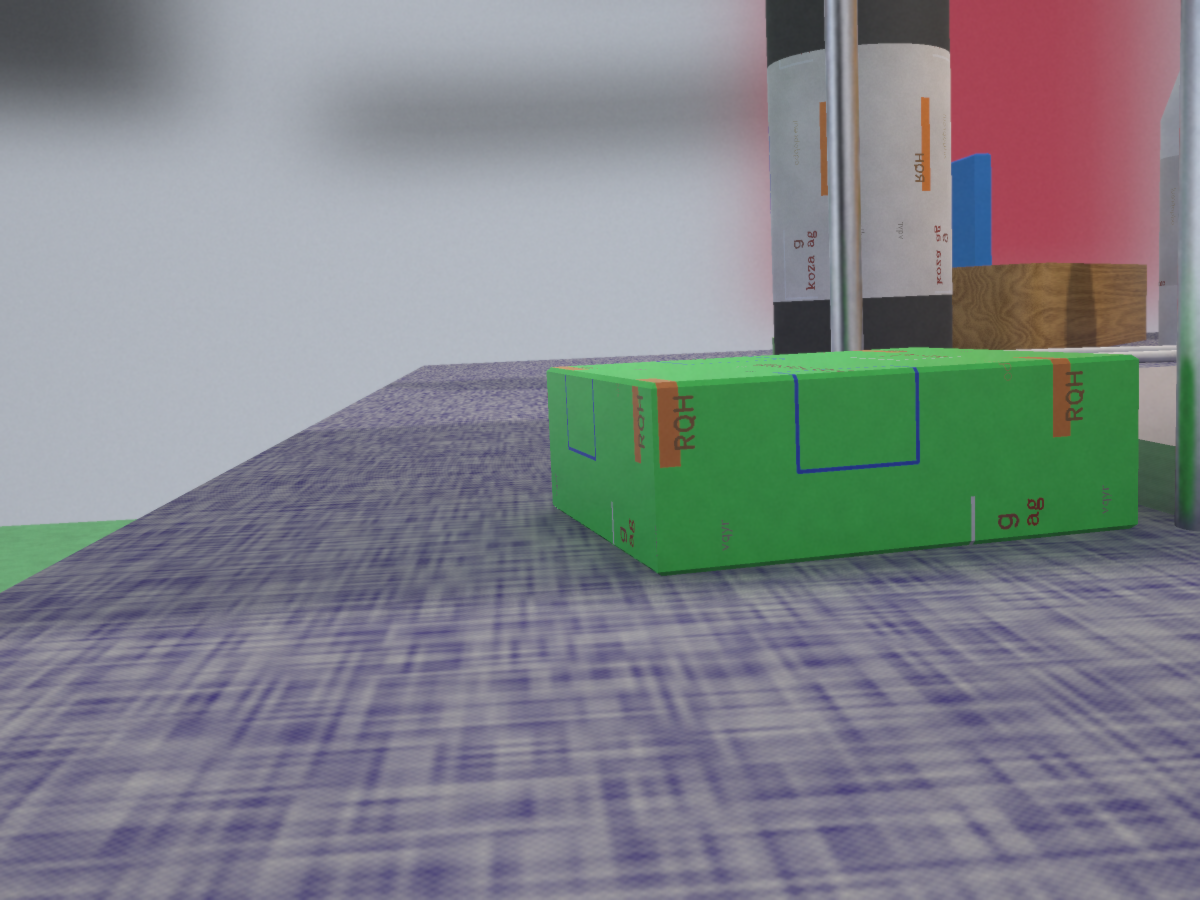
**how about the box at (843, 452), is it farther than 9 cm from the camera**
Yes

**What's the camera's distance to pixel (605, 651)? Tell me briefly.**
Around 13.9 cm.

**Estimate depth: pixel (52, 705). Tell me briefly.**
Depth: 12.7 cm.

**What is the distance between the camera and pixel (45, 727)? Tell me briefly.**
About 12.0 cm.

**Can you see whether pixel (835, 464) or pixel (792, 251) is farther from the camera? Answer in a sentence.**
Pixel (792, 251) is more distant.

